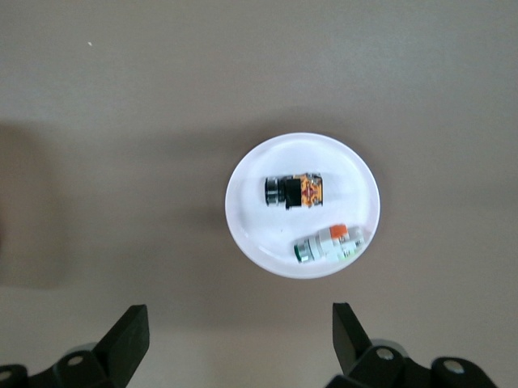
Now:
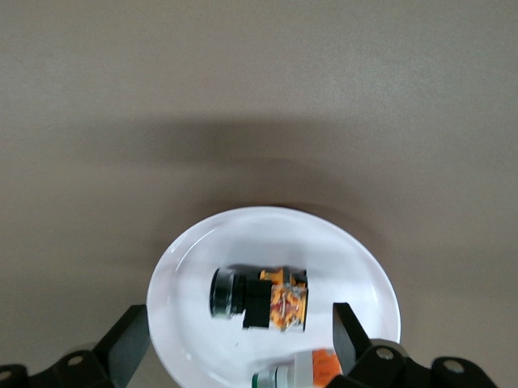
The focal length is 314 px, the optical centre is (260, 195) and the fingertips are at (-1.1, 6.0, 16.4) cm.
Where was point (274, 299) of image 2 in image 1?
[303, 188]
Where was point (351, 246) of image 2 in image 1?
[345, 152]
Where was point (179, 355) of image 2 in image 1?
[245, 237]
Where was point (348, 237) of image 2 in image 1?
[343, 146]
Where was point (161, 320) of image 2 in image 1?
[233, 216]
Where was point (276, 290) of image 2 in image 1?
[303, 182]
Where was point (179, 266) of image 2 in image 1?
[241, 182]
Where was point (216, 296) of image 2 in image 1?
[268, 192]
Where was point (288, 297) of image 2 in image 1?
[311, 186]
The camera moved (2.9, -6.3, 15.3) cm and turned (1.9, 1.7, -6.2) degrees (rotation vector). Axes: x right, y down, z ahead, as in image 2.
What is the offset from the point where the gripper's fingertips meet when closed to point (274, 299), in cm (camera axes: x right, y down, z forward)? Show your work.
Match in image 1: (303, 188)
Lens distortion: small
Without the rotation = (303, 188) rotated by (-1.9, -1.7, 6.2) degrees = (294, 203)
Disparity in y = 203 - 299 = -96 px
Pixels from centre = 203 - 195 = 8 px
Depth = (focal length * move down - pixels from centre * move ahead) / disparity = (314 * (-6.3) - 8 * 15.3) / (-96) = (-1978.2 - 122.4) / (-96) = -2100.6 / (-96) = 21.9 cm
Right of the camera = (x - centre x) * depth / focal length = (274 - 260) * 21.9 / 314 = 1.0 cm
Down from the camera = (y - centre y) * depth / focal length = (299 - 195) * 21.9 / 314 = 7.3 cm
From the fingertips = (right, down, depth) - fingertips = (1.0, 7.3, 21.9) - (-1.1, 6.0, 16.4) = (2.1, 1.3, 5.5) cm
Is that point where the fingertips would close? no
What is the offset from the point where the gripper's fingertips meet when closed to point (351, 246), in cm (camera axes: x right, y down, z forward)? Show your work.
Match in image 1: (345, 152)
Lens distortion: small
Without the rotation = (345, 152) rotated by (-1.9, -1.7, 6.2) degrees = (338, 172)
Disparity in y = 172 - 246 = -74 px
Pixels from centre = 172 - 195 = -23 px
Depth = (focal length * move down - pixels from centre * move ahead) / disparity = (314 * (-6.3) - (-23) * 15.3) / (-74) = (-1978.2 - (-351.9)) / (-74) = -1626.3 / (-74) = 22.0 cm
Right of the camera = (x - centre x) * depth / focal length = (351 - 260) * 22.0 / 314 = 6.4 cm
Down from the camera = (y - centre y) * depth / focal length = (246 - 195) * 22.0 / 314 = 3.6 cm
From the fingertips = (right, down, depth) - fingertips = (6.4, 3.6, 22.0) - (-1.1, 6.0, 16.4) = (7.5, -2.4, 5.6) cm
Is that point where the fingertips would close? no
